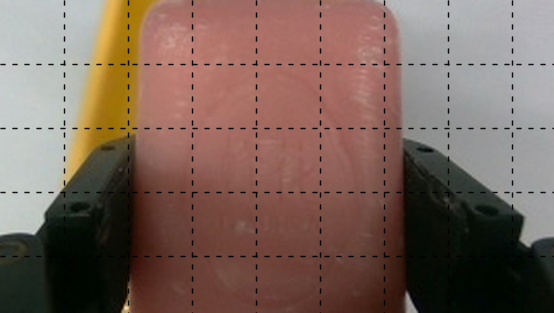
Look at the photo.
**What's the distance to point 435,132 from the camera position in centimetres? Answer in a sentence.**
The camera is 19.8 cm from point 435,132.

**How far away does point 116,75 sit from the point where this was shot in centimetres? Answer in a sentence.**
It's roughly 15.7 cm from the lens.

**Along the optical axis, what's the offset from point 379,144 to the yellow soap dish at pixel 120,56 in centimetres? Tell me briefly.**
About 8.1 cm.

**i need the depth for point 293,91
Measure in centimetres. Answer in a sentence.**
I'd say 7.3 cm.

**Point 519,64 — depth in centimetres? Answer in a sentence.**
It's roughly 20.1 cm from the lens.

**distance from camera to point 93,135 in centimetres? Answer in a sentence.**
I'd say 15.4 cm.

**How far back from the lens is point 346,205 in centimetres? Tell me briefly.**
Maybe 7.4 cm.

